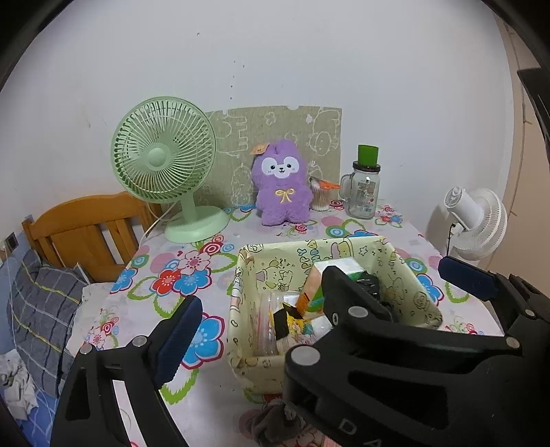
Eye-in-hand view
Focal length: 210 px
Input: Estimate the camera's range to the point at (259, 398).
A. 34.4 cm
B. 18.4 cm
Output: B
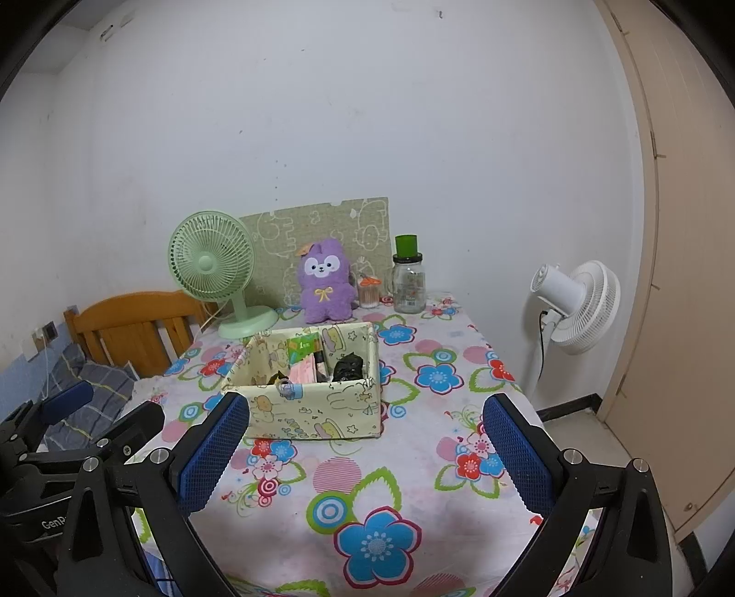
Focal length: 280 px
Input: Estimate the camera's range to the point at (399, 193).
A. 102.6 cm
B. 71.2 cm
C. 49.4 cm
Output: B
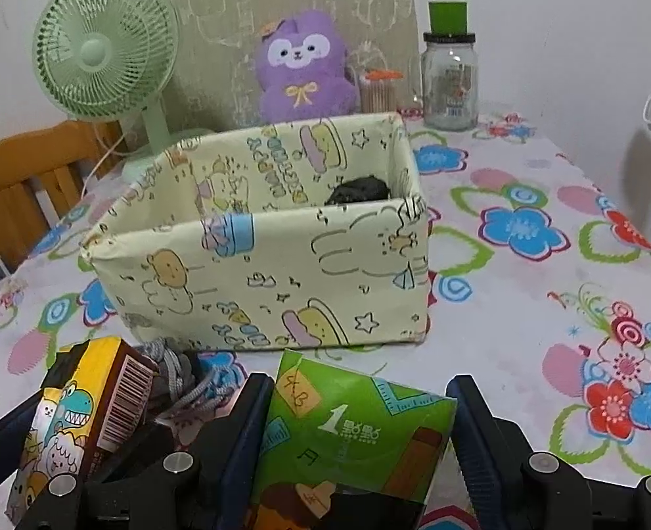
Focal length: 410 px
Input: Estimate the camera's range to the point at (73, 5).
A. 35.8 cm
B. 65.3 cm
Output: A
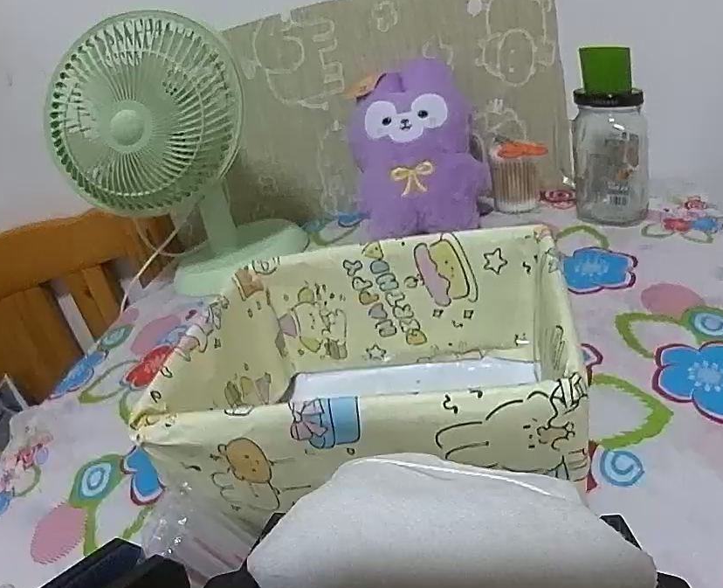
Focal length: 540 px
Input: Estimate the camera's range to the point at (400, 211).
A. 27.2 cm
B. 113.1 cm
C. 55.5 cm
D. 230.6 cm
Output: C
